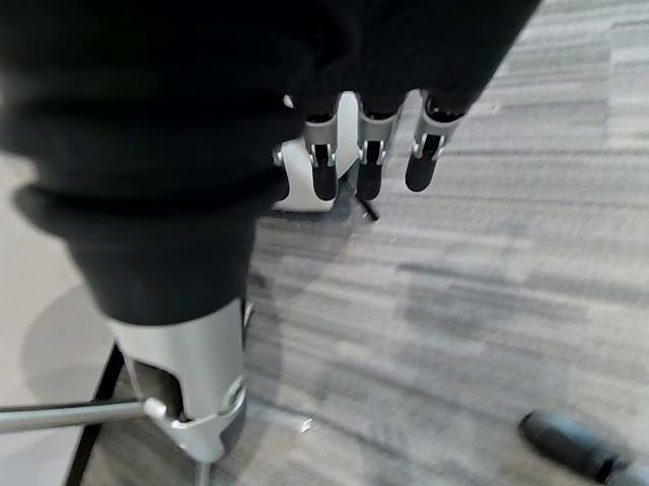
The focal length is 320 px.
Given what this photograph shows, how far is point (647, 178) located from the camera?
0.52 metres

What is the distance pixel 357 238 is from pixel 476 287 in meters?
0.27

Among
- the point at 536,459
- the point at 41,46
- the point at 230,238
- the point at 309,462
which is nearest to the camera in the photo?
the point at 41,46

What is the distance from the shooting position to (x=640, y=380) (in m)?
0.46

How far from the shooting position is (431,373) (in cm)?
60.5

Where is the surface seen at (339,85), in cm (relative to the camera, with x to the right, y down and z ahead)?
(0.7, -4.0, 7.4)

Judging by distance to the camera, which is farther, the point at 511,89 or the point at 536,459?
the point at 511,89

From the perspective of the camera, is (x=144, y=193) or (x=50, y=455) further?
(x=50, y=455)

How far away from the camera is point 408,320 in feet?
2.13

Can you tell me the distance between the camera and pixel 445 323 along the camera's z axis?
615mm

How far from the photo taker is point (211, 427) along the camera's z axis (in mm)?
87

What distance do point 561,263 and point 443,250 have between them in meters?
0.19

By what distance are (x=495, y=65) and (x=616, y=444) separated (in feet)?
2.10

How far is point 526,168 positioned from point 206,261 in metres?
0.73

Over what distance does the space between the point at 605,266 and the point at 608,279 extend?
0.02 m

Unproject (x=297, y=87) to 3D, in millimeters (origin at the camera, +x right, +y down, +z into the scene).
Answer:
(-3, -37, 69)

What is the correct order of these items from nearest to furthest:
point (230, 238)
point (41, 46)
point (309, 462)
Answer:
point (41, 46)
point (230, 238)
point (309, 462)

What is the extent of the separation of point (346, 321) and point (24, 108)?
699 mm

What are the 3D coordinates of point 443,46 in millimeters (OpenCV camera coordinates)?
(27, -43, 65)

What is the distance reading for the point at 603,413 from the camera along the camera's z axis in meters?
0.47

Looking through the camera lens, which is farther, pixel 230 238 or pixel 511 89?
pixel 511 89

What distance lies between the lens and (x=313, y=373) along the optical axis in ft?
2.36

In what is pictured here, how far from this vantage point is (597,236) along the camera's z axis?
21.19 inches
